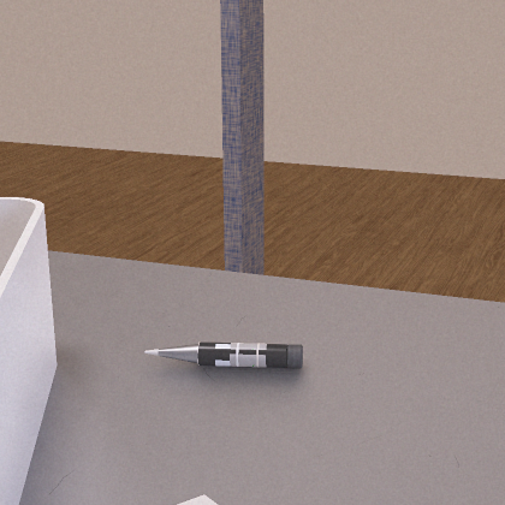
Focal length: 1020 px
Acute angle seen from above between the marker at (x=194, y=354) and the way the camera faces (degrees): 85
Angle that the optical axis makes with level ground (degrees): 17
